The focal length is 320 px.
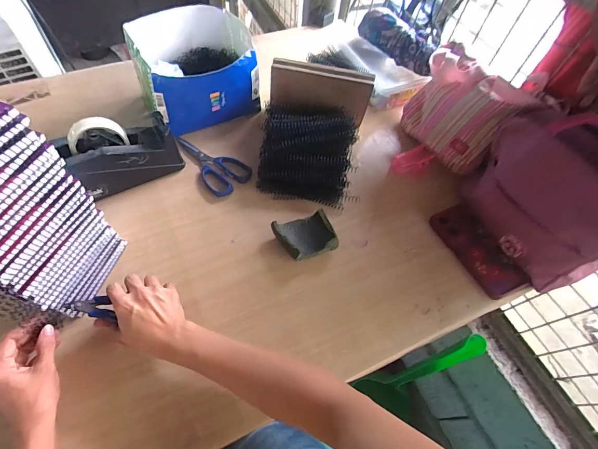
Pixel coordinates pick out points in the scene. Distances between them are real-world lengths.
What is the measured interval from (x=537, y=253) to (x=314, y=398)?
522 millimetres

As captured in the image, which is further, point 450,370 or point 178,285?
point 450,370

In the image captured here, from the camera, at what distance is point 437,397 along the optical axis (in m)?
1.155

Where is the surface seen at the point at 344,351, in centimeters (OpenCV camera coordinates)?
(6.5, 18.4, 46.8)

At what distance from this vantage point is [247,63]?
602mm

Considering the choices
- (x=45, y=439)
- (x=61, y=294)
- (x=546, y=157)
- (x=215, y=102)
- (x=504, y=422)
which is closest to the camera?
(x=45, y=439)

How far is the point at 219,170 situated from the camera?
614 mm

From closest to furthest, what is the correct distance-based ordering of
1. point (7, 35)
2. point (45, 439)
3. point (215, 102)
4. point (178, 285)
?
point (45, 439), point (178, 285), point (215, 102), point (7, 35)

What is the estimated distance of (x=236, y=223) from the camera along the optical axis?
1.843 feet

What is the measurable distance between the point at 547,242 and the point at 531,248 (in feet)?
0.185

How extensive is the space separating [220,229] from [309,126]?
0.248m

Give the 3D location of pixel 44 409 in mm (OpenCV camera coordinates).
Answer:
(-287, 208, 337)

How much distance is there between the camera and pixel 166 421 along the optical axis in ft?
1.284

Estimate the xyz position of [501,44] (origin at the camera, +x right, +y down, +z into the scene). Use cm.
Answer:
(36.1, -32.0, 62.5)

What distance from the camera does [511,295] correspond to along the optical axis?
21.01 inches

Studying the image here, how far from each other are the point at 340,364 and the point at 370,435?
0.161 m

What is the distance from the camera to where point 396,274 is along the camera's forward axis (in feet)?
1.764

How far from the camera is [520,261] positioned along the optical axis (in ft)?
1.751

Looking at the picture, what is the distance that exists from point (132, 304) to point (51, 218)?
5.21 inches

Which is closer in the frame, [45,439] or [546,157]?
[45,439]

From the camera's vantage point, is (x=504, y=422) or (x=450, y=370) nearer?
(x=504, y=422)

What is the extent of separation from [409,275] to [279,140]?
1.053 ft

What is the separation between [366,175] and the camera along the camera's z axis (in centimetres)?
64.2
